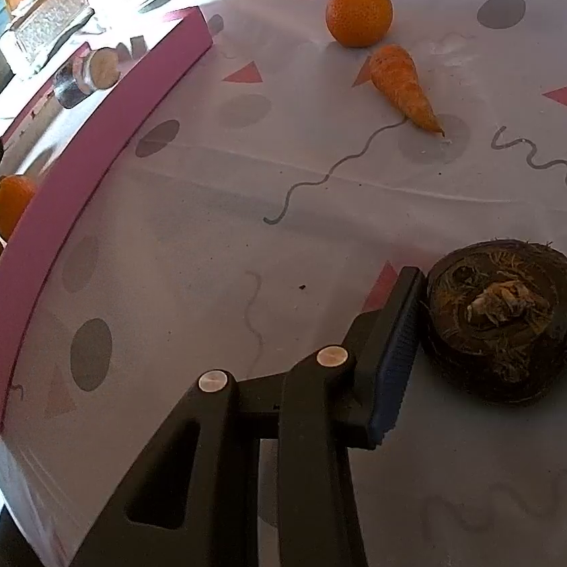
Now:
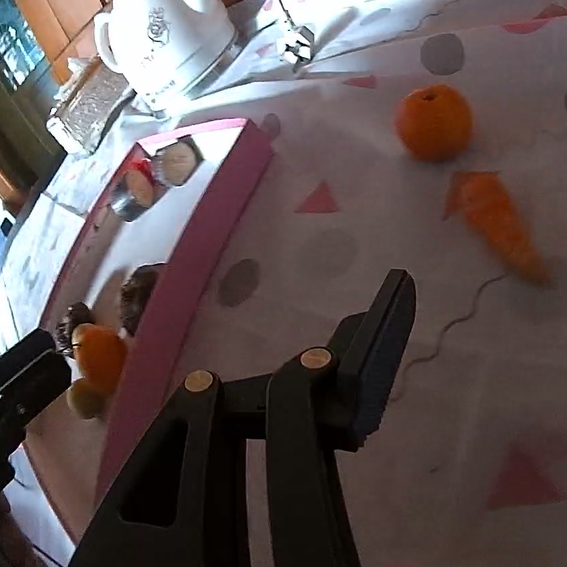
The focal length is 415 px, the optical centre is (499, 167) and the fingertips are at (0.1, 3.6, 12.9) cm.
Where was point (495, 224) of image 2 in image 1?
[396, 77]
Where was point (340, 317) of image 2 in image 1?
[243, 154]
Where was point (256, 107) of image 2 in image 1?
[203, 8]
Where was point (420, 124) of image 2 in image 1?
[345, 9]
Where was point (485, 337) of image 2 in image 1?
[372, 171]
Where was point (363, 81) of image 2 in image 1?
out of view
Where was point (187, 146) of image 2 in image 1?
[130, 49]
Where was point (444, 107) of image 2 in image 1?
out of view
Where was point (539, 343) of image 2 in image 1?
[422, 178]
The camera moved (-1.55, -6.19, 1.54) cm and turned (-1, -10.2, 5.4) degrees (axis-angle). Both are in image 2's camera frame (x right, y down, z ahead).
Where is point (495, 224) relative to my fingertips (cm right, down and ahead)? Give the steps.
Match in image 1: (396, 77)
Lens distortion: small
Without the rotation = (396, 77) rotated by (1, 10.2, -5.4) degrees = (463, 79)
Shift in y = 79 - 224 = -145 px
Pixels from centre = 79 - 167 = -88 px
Depth = (focal length * move down - pixels from centre * move ahead) / shift = (415 * (-6.19) - (-88) * 1.54) / (-145) = (-2568.85 - (-135.52)) / (-145) = -2433.33 / (-145) = 16.8 cm
Right of the camera = (x - centre x) * depth / focal length = (495 - 499) * 16.8 / 415 = -0.2 cm
Down from the camera = (y - centre y) * depth / focal length = (224 - 167) * 16.8 / 415 = 2.3 cm
Offset = (right, down, depth) - fingertips = (-0.2, 2.3, 16.8) - (0.1, 3.6, 12.9) = (-0.3, -1.3, 3.9) cm
Is that point where the fingertips would close? no
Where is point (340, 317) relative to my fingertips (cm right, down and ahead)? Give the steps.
Match in image 1: (243, 154)
Lens distortion: too large to triangulate
Depth by eye ~ 15.8 cm
Right of the camera ~ -6.7 cm
Down from the camera ~ 6.4 cm
Offset = (right, down, depth) - fingertips = (-6.7, 6.4, 15.8) - (0.1, 3.6, 12.9) = (-6.8, 2.8, 2.9) cm
Is that point where the fingertips would close? no
